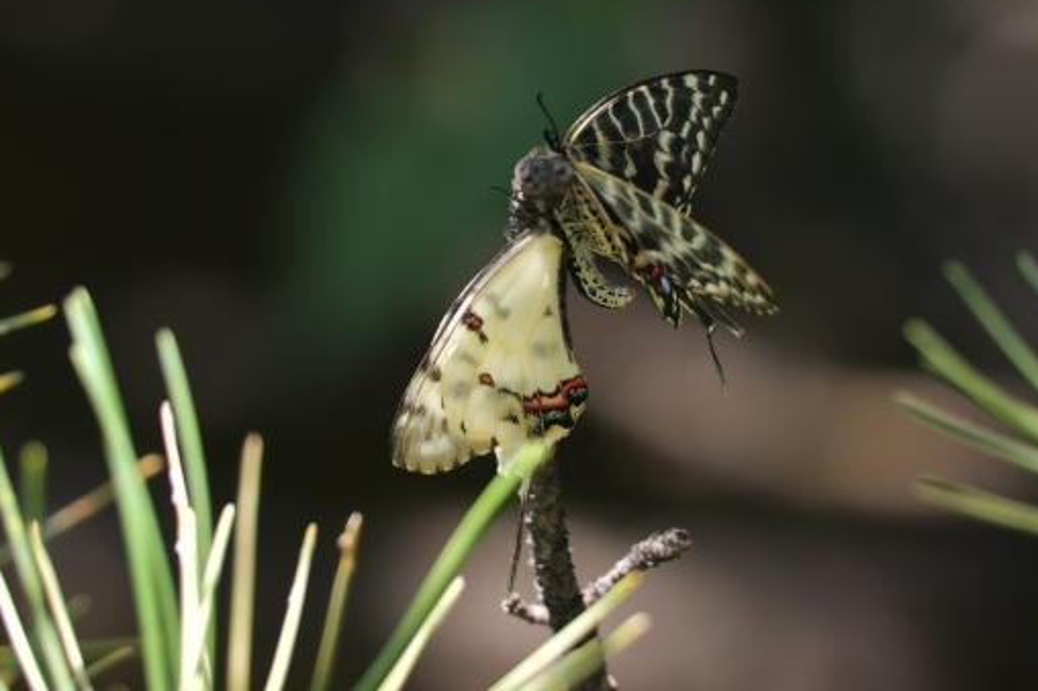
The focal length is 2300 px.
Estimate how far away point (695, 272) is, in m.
0.27
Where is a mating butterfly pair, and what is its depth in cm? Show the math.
Location: (560, 227)
Edge pixels: (413, 469), (736, 80)
Size in pixels = √((736 - 413)² + (469 - 80)²) = 506 px
Actual size ≈ 5.7 cm
Distance from the camera = focal length · actual size / size in pixels = 2300 · 5.7 / 506 = 25.9 cm
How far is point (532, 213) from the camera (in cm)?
25.7
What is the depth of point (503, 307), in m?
0.26
